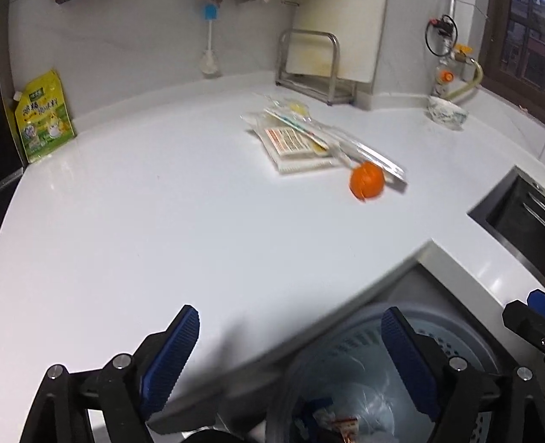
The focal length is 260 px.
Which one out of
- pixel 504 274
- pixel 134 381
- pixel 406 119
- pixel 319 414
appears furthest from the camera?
pixel 406 119

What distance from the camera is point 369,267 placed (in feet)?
0.676

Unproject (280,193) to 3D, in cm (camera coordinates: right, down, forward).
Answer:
(0.8, -3.0, 27.8)

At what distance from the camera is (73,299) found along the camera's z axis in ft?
0.554

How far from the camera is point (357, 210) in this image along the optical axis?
262 millimetres

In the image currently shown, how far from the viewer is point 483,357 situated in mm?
194

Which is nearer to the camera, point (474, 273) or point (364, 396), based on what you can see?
point (474, 273)

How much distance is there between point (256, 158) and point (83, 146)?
0.359 meters

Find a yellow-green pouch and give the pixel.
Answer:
(43, 119)

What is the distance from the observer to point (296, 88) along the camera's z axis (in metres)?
0.606

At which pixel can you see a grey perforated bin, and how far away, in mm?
(351, 337), 257 mm

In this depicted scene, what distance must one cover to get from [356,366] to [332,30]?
2.125 feet

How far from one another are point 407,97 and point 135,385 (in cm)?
76.8

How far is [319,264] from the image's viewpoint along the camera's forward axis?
208 millimetres

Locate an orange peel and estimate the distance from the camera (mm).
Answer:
(366,181), 266 mm

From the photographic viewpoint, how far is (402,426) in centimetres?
30.3

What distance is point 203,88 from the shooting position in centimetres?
57.4

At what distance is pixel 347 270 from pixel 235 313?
3.77 inches

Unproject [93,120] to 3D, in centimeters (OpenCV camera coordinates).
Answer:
(-40.8, -23.5, 46.0)

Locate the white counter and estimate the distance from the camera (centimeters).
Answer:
(141, 217), 24.5 centimeters

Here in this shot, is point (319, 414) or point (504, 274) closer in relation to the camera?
point (504, 274)
